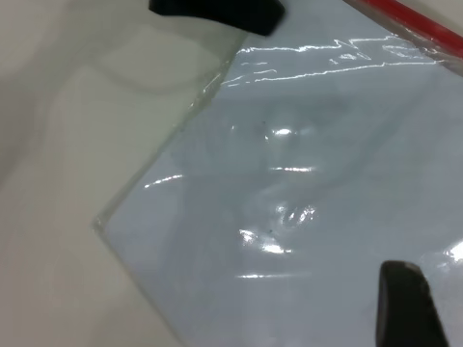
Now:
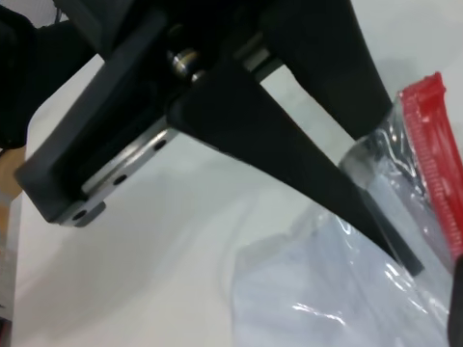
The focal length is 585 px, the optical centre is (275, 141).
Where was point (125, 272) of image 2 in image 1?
[4, 203]
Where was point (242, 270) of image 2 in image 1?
[125, 163]
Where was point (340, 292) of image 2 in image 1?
[215, 150]
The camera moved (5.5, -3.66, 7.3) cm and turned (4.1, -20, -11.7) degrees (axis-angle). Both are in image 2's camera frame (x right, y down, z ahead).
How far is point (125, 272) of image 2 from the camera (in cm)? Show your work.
Match in image 1: (4, 203)
Lens distortion: small
Without the rotation = (4, 203) rotated by (-4.1, 20, 11.7) degrees = (213, 206)
Shift in x = 213 − 125 = 88 px
Pixels from centre = 213 − 275 = -62 px
Depth = (focal length × move right − pixels from centre × move ahead) ÷ shift = (585 × 5.5 − (-62) × 7.3) ÷ 88 = (3217.5 − (-452.6)) ÷ 88 = 3670.1 ÷ 88 = 41.7 cm
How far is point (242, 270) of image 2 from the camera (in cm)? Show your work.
Match in image 1: (125, 163)
Lens distortion: small
Without the rotation = (125, 163) rotated by (-4.1, 20, 11.7) degrees = (325, 194)
Shift in x = 325 − 242 = 83 px
Pixels from centre = 325 − 275 = 50 px
Depth = (focal length × move right − pixels from centre × move ahead) ÷ shift = (585 × 5.5 − 50 × 7.3) ÷ 83 = (3217.5 − 365) ÷ 83 = 2852.5 ÷ 83 = 34.4 cm
